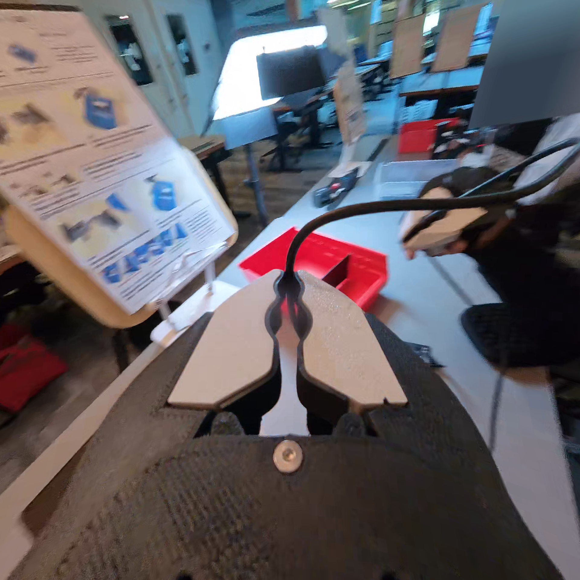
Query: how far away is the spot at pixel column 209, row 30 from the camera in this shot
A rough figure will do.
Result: About 4.8 m
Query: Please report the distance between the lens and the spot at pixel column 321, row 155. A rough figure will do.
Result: About 3.8 m
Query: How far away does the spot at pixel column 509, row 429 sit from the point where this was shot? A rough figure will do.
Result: About 0.4 m
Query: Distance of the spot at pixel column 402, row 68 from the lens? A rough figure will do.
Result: About 1.9 m
